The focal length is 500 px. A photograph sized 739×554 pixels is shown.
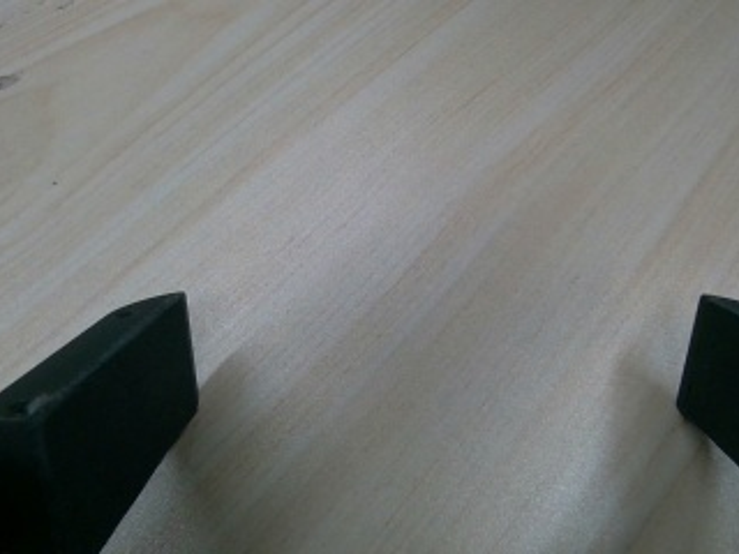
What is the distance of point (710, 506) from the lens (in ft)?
0.298

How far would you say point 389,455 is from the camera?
9.8cm

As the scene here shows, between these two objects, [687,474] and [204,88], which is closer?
[687,474]

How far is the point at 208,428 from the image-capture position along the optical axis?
102 millimetres

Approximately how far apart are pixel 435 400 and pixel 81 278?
8.5cm

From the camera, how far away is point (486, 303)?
111 mm

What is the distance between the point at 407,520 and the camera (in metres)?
0.093

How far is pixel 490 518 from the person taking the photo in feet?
0.302

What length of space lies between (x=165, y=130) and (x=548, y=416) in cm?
11.9

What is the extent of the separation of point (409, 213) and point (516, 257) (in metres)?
0.027

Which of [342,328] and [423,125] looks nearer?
[342,328]

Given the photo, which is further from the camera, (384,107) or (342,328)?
(384,107)

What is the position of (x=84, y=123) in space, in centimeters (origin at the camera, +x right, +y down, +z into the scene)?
(-7.7, -4.2, 13.9)

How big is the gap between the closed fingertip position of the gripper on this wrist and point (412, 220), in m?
0.023

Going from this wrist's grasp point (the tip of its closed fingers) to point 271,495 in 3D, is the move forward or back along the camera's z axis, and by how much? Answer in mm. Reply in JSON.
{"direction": "back", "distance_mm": 17}

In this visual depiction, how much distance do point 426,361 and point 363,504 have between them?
0.100 feet

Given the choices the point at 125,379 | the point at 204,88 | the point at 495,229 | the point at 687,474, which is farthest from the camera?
the point at 204,88

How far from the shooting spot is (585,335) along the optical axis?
0.349 ft

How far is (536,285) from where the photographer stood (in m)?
0.112

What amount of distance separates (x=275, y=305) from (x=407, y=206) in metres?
0.040

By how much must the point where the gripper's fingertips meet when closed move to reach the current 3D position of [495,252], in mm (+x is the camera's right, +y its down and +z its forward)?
(15, -13, 4)

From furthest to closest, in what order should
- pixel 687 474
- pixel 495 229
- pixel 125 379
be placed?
pixel 495 229 → pixel 687 474 → pixel 125 379

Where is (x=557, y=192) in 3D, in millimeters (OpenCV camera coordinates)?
(47, -21, 123)

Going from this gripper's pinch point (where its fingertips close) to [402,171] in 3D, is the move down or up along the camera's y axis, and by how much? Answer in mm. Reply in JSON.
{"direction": "up", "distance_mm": 34}

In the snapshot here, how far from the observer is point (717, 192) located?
121 millimetres

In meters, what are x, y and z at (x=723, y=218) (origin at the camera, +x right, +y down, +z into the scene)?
(0.087, -0.014, 0.118)

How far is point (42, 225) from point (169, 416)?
0.245 ft
